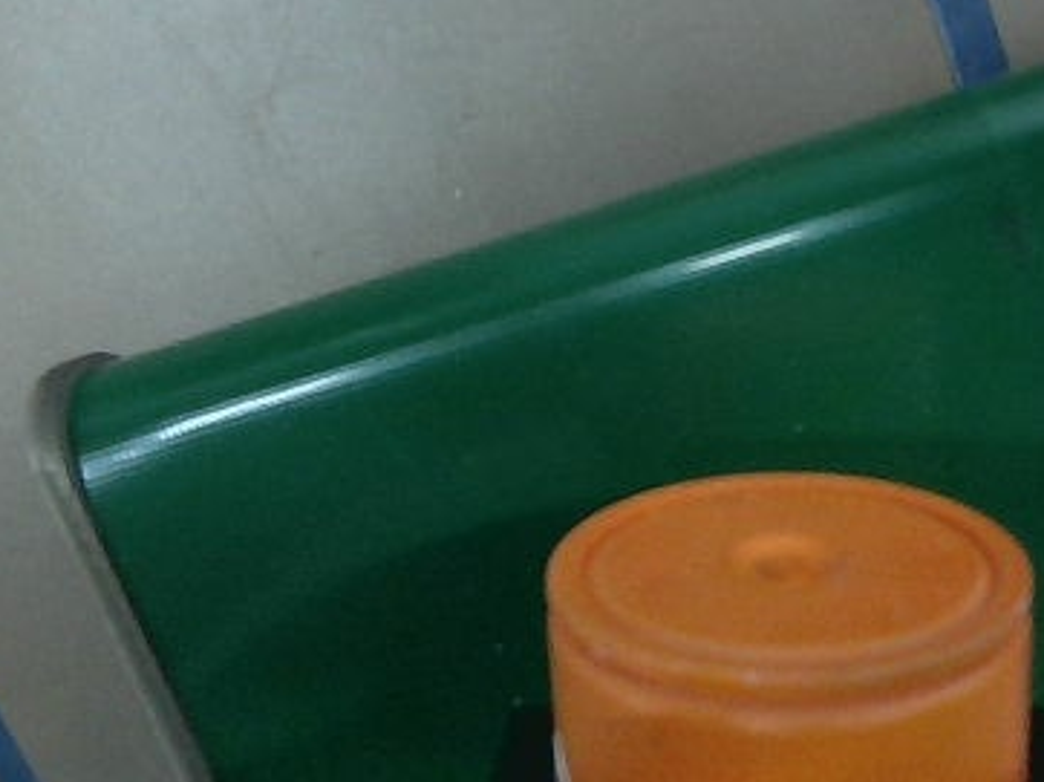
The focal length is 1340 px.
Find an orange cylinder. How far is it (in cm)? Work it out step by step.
Location: (788, 656)
Edge pixels: (558, 731), (1025, 731)
Apparent span = 1025 - 558 = 467 px
Actual span: about 4.5 cm
Distance from the camera = focal length * actual span / apparent span = 1340 * 4.5 / 467 = 12.9 cm
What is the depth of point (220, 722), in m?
0.18
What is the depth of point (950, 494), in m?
0.17
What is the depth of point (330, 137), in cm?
23.6
